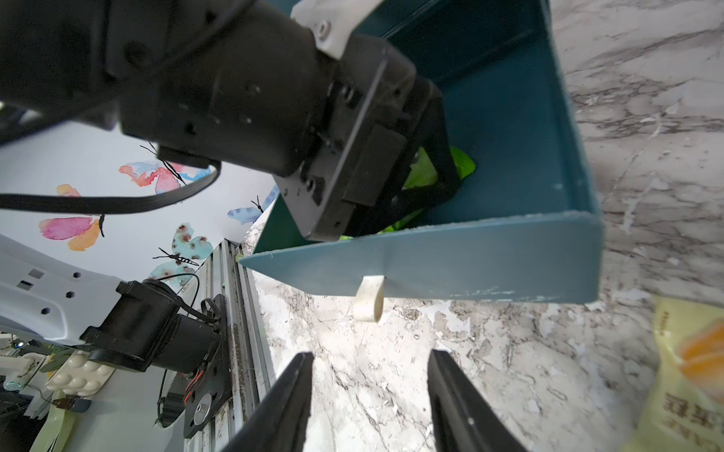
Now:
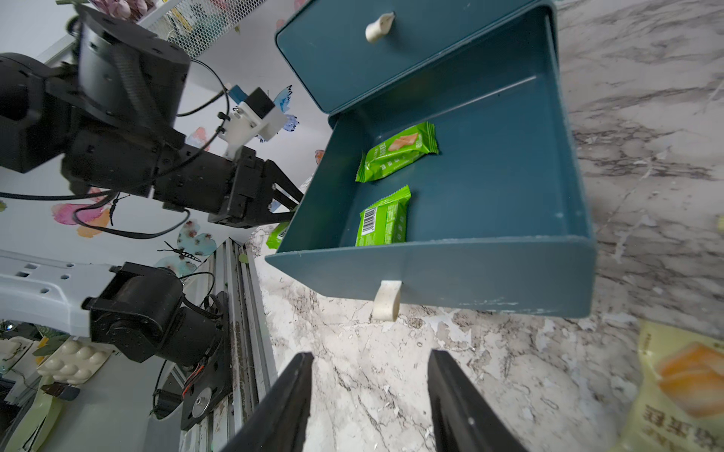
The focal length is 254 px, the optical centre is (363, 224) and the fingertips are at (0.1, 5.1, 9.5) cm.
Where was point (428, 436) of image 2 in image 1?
[429, 435]
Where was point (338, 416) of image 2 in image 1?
[337, 416]
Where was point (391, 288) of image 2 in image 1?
[372, 285]
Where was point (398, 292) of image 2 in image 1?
[380, 288]
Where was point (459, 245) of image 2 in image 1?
[439, 232]
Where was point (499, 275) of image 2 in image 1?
[488, 263]
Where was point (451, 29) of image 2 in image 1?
out of view
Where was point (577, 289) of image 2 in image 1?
[581, 272]
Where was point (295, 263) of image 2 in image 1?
[269, 264]
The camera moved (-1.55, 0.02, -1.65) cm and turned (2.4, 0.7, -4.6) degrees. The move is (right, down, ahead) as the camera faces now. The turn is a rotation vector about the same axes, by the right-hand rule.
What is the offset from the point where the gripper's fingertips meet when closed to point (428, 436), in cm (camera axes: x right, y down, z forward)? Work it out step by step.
Match in image 1: (429, 435)
Lens distortion: small
With the camera's turn undone = (429, 435) rotated by (-2.4, -0.7, 4.6) degrees = (410, 458)
Shift in y = 458 − 436 = 22 px
Pixels from centre = 458 − 224 = 234 px
Depth = (focal length × move down − pixels from centre × move ahead) ÷ shift = (254 × 0.02 − 234 × (-1.65)) ÷ 22 = (5.08 − (-386.1)) ÷ 22 = 391.18 ÷ 22 = 17.8 cm
Right of the camera ≈ 4.6 cm
Down from the camera ≈ 13.9 cm
Offset = (right, down, depth) − fingertips = (4.6, 13.9, 17.8) − (0.1, 5.1, 9.5) = (4.5, 8.8, 8.3) cm
Would closing now pinch that exact spot? no
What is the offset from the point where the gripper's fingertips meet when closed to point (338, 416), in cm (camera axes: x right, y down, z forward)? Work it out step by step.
Match in image 1: (337, 416)
Lens distortion: small
With the camera's turn undone = (337, 416) rotated by (-2.4, -0.7, 4.6) degrees = (317, 431)
Shift in x = 317 − 338 = -21 px
Pixels from centre = 317 − 363 = -46 px
Depth = (focal length × move right − pixels from centre × move ahead) ÷ shift = (254 × (-1.55) − (-46) × (-1.65)) ÷ (-21) = (-393.7 − 75.9) ÷ (-21) = -469.6 ÷ (-21) = 22.4 cm
Right of the camera ≈ -2.2 cm
Down from the camera ≈ 15.8 cm
Offset = (right, down, depth) − fingertips = (-2.2, 15.8, 22.4) − (0.1, 5.1, 9.5) = (-2.3, 10.7, 12.9) cm
Would closing now pinch that exact spot? no
